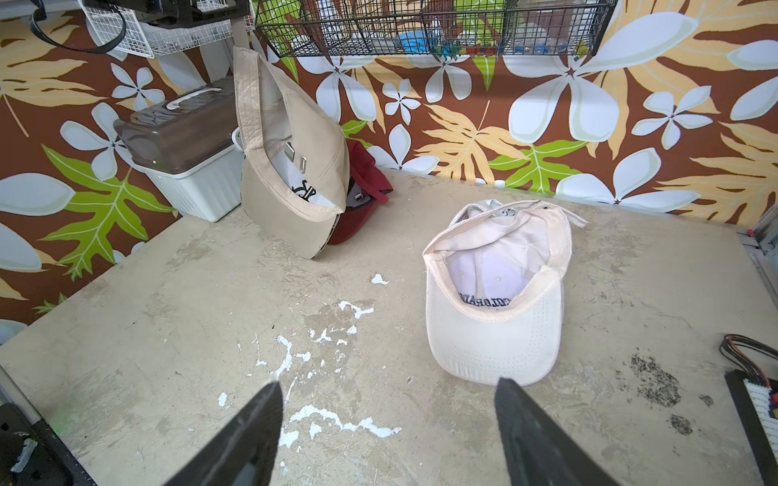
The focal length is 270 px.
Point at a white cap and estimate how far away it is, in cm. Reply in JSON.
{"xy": [498, 258], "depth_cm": 46.0}
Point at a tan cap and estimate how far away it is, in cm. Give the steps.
Location: (285, 124)
Edge pixels: (289, 78), (299, 254)
Size in the image = √((299 - 289)² + (254 - 78)²) = 176 px
Actual size ≈ 26.9 cm
Depth = focal length · actual size / size in the image = 270 · 26.9 / 176 = 41.3 cm
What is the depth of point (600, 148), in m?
0.532
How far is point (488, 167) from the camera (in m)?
0.659
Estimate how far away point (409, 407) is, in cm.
34.1
